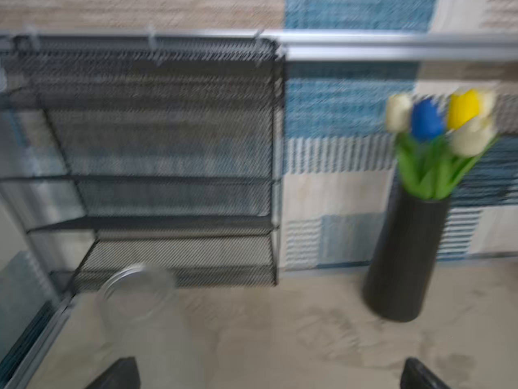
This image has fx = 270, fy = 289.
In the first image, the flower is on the right.
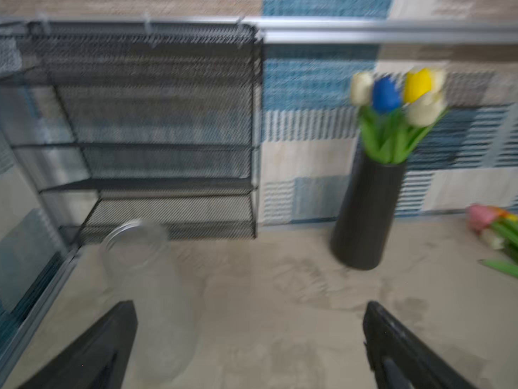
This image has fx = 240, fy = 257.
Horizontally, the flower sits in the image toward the right.
